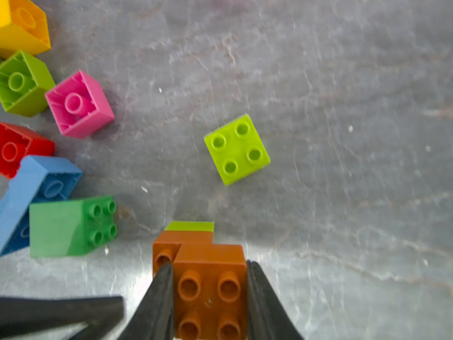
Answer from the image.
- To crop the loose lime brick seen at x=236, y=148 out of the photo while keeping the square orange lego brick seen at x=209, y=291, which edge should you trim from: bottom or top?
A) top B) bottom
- A
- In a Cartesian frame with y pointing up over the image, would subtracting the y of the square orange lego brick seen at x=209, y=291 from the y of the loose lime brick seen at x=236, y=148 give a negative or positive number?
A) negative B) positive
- B
